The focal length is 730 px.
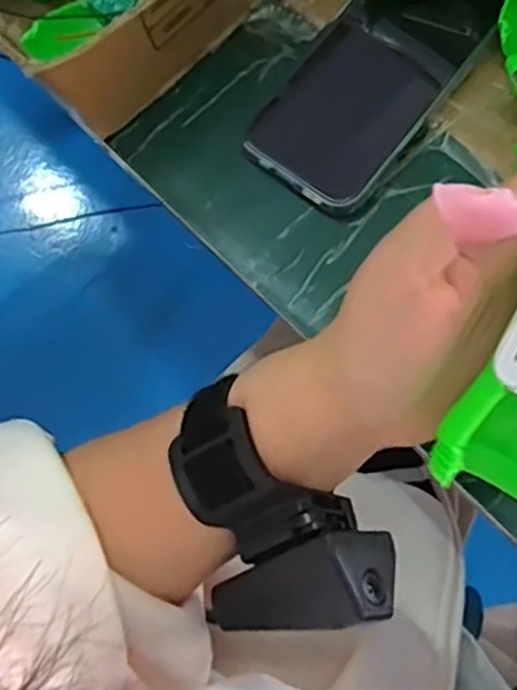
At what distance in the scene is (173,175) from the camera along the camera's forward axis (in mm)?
369

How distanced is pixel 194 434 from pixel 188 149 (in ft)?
0.532

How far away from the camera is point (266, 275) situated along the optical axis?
349mm

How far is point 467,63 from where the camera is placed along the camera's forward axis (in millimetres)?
339

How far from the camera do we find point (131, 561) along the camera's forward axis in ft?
0.936

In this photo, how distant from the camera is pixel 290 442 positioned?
257 millimetres

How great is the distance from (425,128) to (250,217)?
9.8 cm

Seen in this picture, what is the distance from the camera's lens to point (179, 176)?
0.368 meters

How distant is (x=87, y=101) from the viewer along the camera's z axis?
347mm

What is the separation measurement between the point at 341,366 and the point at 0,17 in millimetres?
297

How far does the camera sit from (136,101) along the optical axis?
1.215ft

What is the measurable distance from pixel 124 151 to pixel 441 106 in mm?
164

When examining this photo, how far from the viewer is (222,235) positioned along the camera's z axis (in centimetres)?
35.8

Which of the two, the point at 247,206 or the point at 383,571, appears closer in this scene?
the point at 383,571

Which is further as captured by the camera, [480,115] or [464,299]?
[480,115]

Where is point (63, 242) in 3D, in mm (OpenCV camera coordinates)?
(-311, -170, 1201)

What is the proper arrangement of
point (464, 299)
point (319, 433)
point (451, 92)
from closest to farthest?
point (464, 299) < point (319, 433) < point (451, 92)

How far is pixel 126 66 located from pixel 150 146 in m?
0.045

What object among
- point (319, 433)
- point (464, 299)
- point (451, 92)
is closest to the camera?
point (464, 299)

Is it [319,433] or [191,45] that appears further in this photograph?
[191,45]

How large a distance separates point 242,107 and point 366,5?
0.087 m

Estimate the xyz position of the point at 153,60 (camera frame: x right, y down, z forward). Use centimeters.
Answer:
(-5.2, -14.1, 35.0)

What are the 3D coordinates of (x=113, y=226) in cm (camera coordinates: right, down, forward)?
(-23.4, -19.5, 119.7)
